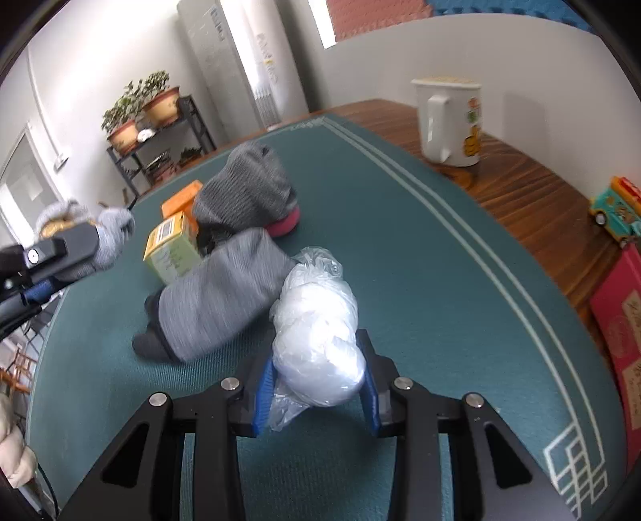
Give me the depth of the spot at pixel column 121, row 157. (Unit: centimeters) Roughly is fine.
108 cm

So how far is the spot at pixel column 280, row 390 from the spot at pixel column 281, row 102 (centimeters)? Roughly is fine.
134 cm

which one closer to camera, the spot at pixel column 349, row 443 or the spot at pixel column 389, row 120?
the spot at pixel column 349, row 443

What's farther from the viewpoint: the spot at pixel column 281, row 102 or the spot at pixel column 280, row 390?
the spot at pixel column 281, row 102

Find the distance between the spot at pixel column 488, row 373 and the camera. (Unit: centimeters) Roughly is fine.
10 cm

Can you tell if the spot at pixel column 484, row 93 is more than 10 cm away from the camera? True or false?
true

